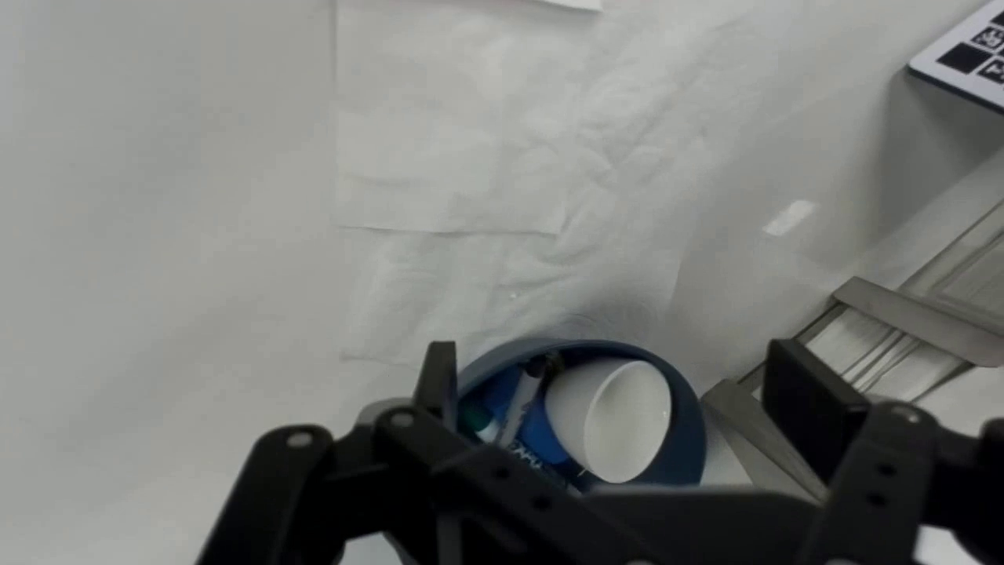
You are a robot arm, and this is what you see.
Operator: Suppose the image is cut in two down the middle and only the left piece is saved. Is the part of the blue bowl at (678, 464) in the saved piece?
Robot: no
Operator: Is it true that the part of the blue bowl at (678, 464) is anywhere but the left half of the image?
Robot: yes
